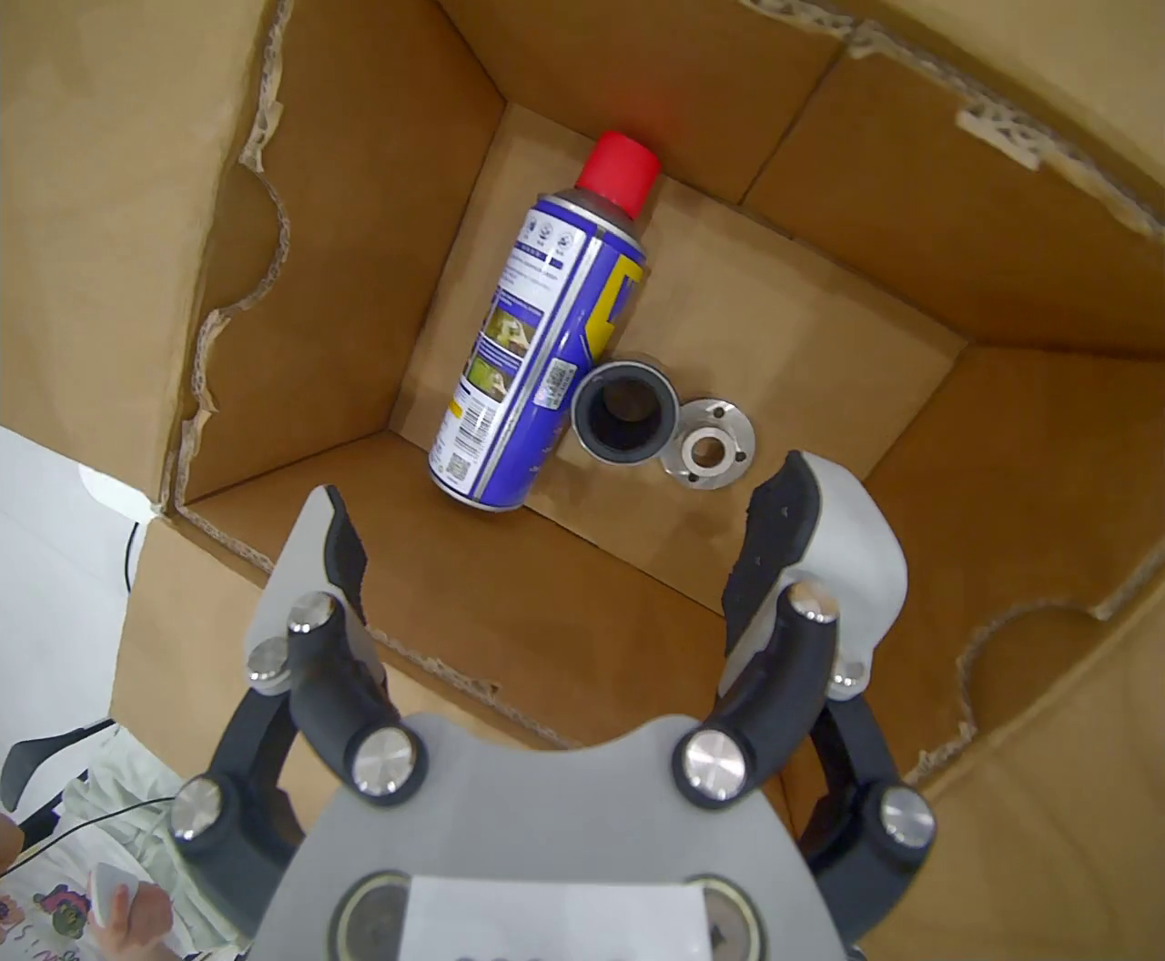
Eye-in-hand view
Question: Teleop here, how wide is the red cap so I can set the jaws?
Answer: 1.3 in

Question: Tell me how far into the scene the red cap sits, measured from the camera.
Answer: 7.7 in

Question: Estimate the distance from the camera to the metal flange.
Answer: 10.3 in

